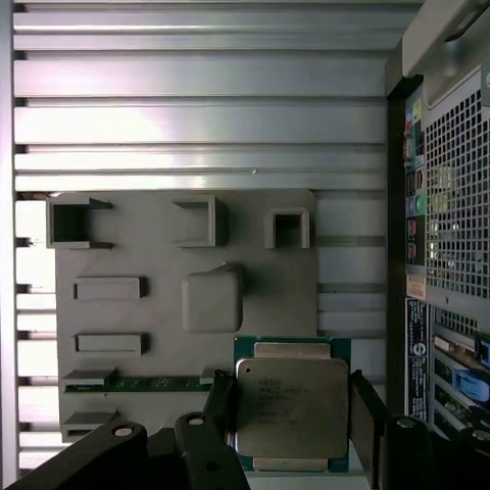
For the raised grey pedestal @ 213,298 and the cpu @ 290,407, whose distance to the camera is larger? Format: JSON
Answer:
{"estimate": "raised grey pedestal"}
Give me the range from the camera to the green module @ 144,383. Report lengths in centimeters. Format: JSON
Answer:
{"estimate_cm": 32.5}
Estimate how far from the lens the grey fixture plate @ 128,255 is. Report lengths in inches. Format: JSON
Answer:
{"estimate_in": 13.2}
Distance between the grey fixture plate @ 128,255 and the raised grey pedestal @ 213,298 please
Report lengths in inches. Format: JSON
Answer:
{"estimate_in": 6.5}
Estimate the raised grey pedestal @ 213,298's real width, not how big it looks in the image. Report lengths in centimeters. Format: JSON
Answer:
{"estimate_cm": 2.9}
